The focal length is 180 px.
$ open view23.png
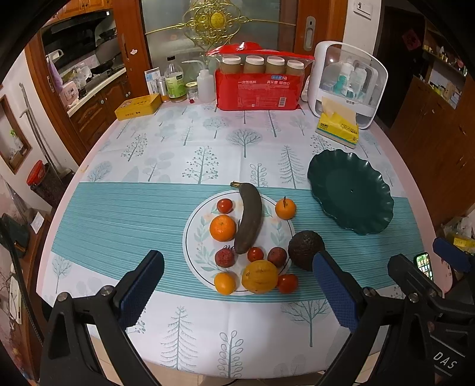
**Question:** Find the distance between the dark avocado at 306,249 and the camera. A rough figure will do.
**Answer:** 25 cm

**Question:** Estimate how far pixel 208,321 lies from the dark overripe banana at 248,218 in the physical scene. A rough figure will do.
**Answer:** 18 cm

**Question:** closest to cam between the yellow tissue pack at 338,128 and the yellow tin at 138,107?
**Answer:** The yellow tissue pack

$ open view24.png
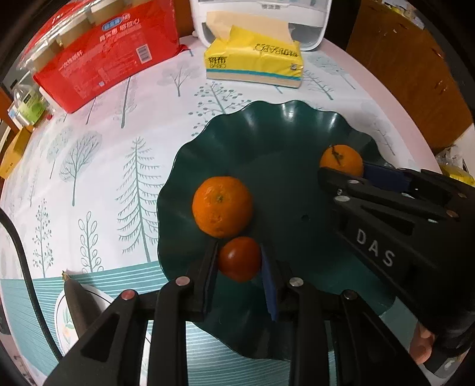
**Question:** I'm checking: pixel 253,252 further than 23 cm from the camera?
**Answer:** Nope

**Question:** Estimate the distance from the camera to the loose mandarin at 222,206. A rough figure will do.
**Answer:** 12 cm

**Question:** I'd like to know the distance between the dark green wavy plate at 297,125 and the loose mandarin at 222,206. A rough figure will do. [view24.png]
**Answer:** 12 cm

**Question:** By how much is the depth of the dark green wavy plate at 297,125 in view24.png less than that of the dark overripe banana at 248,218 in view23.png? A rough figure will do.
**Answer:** 14 cm

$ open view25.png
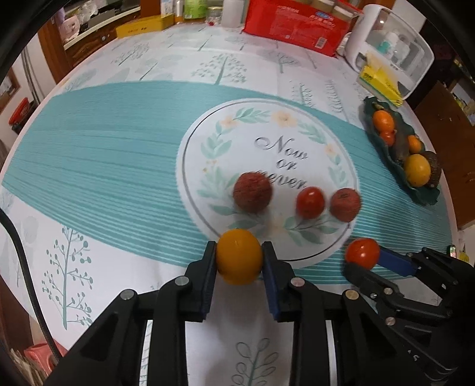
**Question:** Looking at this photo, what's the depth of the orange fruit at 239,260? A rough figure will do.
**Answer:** 10 cm

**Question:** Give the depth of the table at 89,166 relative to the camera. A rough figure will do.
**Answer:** 15 cm

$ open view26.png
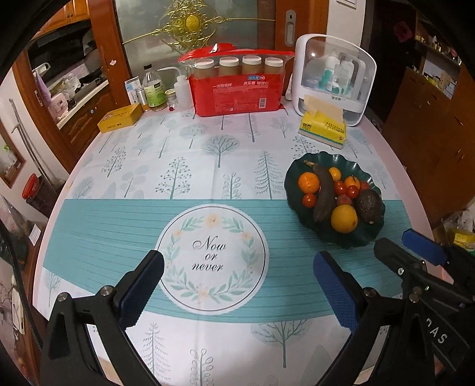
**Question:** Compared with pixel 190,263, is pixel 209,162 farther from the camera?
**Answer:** Yep

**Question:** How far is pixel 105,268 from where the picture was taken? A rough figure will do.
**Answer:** 28 cm

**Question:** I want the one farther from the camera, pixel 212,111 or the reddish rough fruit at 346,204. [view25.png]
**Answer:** Pixel 212,111

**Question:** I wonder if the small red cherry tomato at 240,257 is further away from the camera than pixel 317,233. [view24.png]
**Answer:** Nope

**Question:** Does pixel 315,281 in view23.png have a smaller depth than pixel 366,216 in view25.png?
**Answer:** Nope

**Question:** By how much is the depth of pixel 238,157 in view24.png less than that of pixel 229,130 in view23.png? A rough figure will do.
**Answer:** 32 cm

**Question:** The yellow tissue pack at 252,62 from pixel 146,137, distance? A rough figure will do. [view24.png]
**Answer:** 16 cm

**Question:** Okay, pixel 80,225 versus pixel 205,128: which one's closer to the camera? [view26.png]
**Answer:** Pixel 80,225

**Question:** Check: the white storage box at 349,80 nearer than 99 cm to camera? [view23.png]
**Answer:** Yep

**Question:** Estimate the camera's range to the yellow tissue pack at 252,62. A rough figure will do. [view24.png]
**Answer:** 18 cm

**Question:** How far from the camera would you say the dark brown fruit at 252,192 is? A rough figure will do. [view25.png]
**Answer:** 13 cm

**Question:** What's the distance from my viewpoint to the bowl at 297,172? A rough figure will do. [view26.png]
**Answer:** 37 cm

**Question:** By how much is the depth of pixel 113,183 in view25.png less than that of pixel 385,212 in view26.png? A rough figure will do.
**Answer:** 18 cm

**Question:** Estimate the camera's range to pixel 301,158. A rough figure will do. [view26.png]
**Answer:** 39 cm

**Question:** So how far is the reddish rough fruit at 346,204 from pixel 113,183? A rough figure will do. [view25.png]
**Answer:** 21 cm

